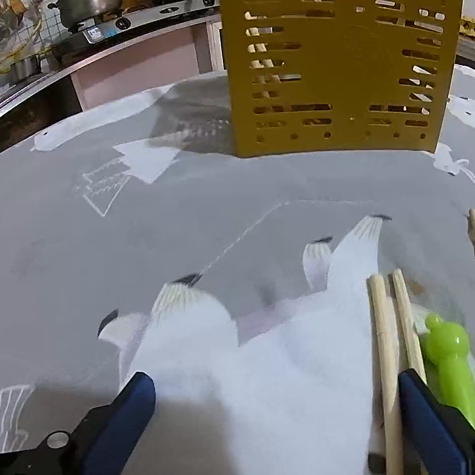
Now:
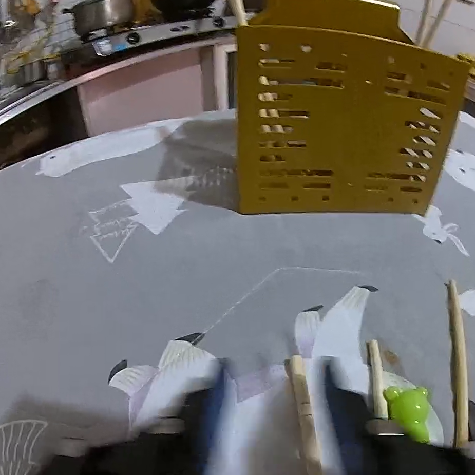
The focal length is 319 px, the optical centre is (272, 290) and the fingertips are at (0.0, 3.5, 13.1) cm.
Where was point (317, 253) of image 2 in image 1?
[322, 187]
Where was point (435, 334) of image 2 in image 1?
[461, 263]
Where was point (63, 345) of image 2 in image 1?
[53, 303]
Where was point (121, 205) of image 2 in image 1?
[114, 163]
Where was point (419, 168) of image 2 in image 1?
[423, 100]
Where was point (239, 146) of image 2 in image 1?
[231, 90]
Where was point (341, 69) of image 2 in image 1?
out of view
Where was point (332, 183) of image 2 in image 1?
[332, 117]
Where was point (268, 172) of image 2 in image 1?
[263, 110]
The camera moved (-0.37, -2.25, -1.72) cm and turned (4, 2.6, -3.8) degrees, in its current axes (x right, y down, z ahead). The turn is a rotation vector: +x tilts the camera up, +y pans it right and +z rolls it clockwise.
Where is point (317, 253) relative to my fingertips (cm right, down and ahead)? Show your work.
Match in image 1: (322, 187)
Lens distortion: too large to triangulate
Depth by eye ≈ 19.9 cm
Right of the camera = (x − centre x) × depth / focal length = (317 − 272) × 19.9 / 319 = 2.8 cm
Down from the camera = (y − centre y) × depth / focal length = (253 − 290) × 19.9 / 319 = -2.3 cm
Offset = (right, down, depth) − fingertips = (2.8, -2.3, 19.9) − (0.0, 3.5, 13.1) = (2.8, -5.8, 6.8) cm
Is that point where the fingertips would close? no
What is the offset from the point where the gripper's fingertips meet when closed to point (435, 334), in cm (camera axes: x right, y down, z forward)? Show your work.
Match in image 1: (461, 263)
Lens distortion: too large to triangulate
Depth by eye ≈ 16.3 cm
Right of the camera ≈ 9.3 cm
Down from the camera ≈ 2.5 cm
Offset = (right, down, depth) − fingertips = (9.3, 2.5, 16.3) − (0.0, 3.5, 13.1) = (9.3, -1.0, 3.2) cm
Is that point where the fingertips would close? no
